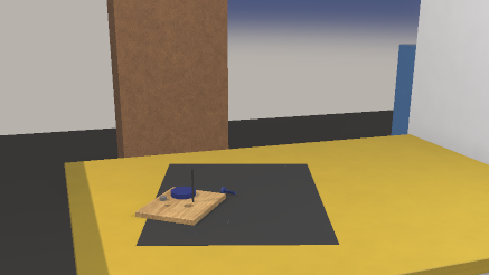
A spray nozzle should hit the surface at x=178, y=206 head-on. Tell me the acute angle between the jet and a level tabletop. About 90°
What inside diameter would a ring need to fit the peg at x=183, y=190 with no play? About 5.0 cm
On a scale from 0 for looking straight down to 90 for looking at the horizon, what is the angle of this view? About 76°
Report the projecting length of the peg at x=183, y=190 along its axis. About 1.1 cm
